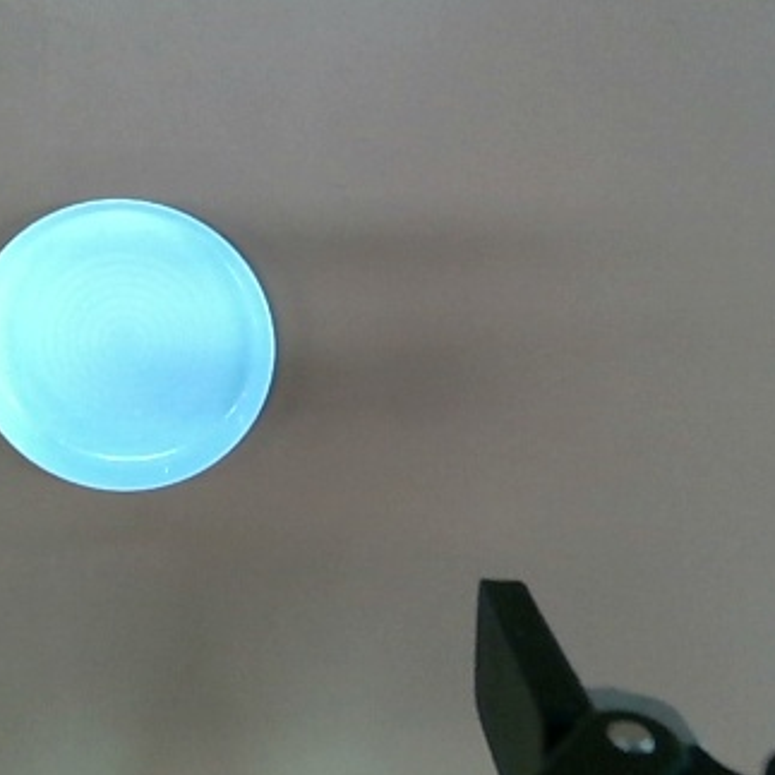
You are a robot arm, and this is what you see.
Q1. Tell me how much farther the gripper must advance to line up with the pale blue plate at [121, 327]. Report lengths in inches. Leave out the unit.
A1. 16.3

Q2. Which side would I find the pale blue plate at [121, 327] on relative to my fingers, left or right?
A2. left

